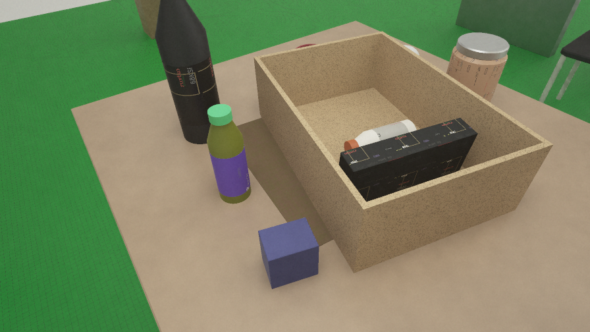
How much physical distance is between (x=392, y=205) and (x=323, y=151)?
10.6 centimetres

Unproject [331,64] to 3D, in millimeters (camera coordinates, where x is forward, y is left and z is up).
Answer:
(691, -70, 195)

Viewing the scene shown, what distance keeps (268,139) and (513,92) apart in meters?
0.52

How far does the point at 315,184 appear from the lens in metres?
0.49

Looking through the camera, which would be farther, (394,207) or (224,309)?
(224,309)

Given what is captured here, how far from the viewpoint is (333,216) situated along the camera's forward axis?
0.46 metres

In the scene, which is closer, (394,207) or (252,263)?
(394,207)

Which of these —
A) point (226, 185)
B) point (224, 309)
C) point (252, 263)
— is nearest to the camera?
point (224, 309)

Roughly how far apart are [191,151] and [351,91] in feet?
1.14

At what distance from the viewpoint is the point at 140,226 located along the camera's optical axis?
1.680 ft

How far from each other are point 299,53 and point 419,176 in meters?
0.31

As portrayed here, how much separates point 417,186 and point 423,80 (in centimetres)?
29.1

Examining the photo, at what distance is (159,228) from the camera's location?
508 mm

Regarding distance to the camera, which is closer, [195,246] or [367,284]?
[367,284]

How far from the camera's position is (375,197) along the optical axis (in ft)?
1.67

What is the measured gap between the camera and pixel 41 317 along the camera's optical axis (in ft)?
4.55

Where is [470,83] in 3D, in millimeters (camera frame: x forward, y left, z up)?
(605, -294, 137)

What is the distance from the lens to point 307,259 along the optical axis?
41.7 cm

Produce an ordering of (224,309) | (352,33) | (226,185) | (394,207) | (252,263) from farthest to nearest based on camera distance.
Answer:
(352,33) → (226,185) → (252,263) → (224,309) → (394,207)

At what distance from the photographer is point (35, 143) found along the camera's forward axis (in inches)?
86.57

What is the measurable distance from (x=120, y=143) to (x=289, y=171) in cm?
31.9

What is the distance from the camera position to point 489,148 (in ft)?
1.70

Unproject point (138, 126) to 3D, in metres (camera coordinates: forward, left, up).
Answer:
(0.694, 0.301, 0.077)
